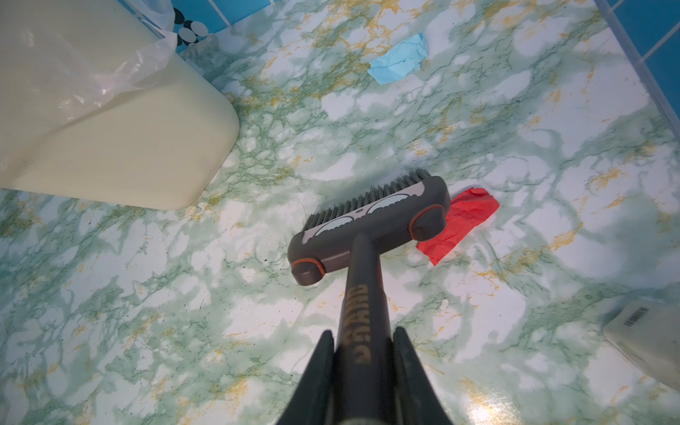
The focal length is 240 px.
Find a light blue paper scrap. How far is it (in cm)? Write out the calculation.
Position in the image: (390, 67)
Endpoints: (371, 75), (426, 47)
Span in the image = √((426 - 371)² + (75 - 47)²) = 62 px
Real span ≈ 7.3 cm
Depth = focal length · real span / span in the image = 240 · 7.3 / 62 = 28.3 cm
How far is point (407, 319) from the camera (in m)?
0.250
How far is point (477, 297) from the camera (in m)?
0.237
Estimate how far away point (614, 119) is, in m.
0.237
